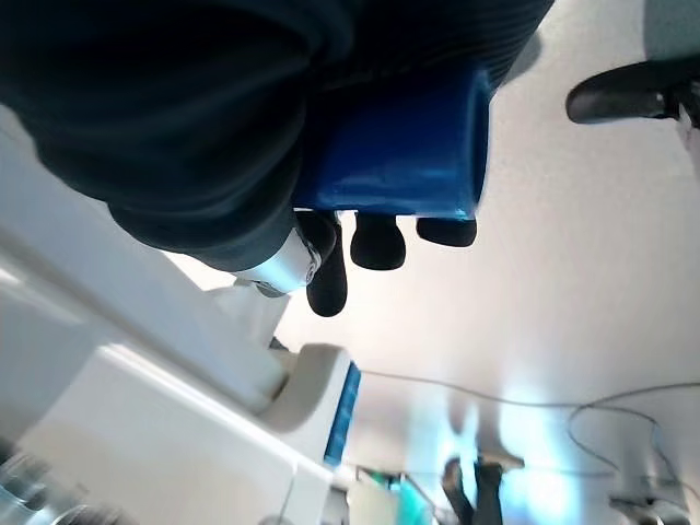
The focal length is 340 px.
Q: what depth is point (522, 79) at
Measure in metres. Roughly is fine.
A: 0.48 m
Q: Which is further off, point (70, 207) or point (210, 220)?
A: point (70, 207)
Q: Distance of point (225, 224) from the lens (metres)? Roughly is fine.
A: 0.07 m
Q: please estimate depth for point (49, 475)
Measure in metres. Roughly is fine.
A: 0.13 m
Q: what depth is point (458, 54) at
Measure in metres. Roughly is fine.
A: 0.08 m
